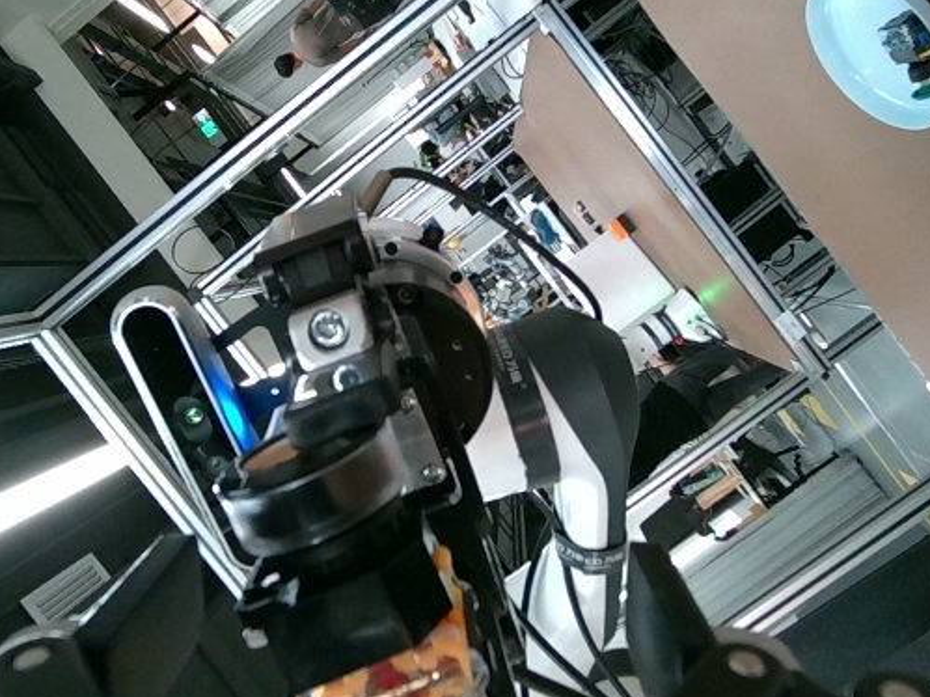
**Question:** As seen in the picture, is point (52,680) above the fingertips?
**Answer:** No.

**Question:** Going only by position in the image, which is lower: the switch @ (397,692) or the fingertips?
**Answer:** The switch @ (397,692).

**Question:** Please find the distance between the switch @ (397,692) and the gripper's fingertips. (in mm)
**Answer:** About 31 mm.

